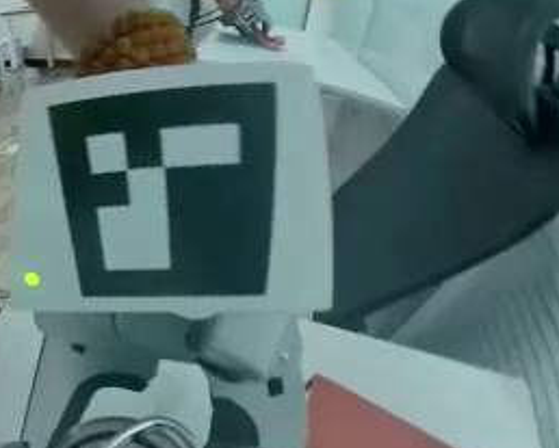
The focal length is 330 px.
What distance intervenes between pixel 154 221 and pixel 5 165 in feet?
7.506

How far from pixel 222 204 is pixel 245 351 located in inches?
1.93

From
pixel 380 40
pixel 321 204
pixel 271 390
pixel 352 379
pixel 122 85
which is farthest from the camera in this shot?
pixel 380 40

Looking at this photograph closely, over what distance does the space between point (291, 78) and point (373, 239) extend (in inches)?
20.61

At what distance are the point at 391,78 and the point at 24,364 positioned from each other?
1.217 meters

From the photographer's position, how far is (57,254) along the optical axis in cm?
8.1

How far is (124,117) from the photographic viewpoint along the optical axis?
0.082 metres

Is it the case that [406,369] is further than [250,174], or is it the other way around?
[406,369]

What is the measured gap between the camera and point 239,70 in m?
0.089

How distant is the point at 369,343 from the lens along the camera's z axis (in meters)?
0.335

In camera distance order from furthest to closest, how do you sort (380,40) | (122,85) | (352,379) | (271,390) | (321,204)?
1. (380,40)
2. (352,379)
3. (271,390)
4. (321,204)
5. (122,85)

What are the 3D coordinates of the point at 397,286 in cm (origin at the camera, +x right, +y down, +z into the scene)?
(15.7, 7.7, 46.0)

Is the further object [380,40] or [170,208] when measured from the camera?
[380,40]

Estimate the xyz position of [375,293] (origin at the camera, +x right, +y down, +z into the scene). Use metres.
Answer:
(0.139, 0.093, 0.494)

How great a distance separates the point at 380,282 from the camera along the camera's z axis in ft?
1.647

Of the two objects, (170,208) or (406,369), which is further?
(406,369)

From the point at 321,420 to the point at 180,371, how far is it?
4.51 inches

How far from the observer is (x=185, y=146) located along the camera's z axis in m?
0.088

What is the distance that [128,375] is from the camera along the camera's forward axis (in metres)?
0.113

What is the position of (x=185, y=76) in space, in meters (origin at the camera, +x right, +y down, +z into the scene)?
(-0.022, -0.040, 0.086)

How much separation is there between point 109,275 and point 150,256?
14 mm

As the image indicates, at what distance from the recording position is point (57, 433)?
101 mm

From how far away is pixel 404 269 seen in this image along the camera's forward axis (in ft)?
1.553
